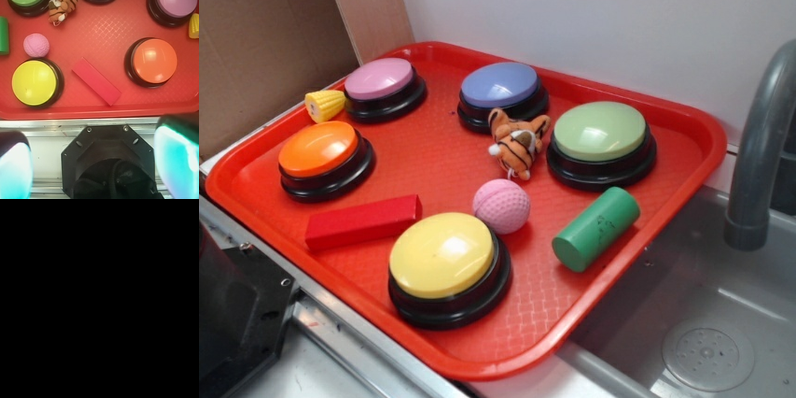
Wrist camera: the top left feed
gripper aperture needed for the pink ball seen at (36,44)? No need to be exact.

~41 mm.

For this image, determine the depth of the green cylinder seen at (0,34). No need to be exact.

~271 mm.

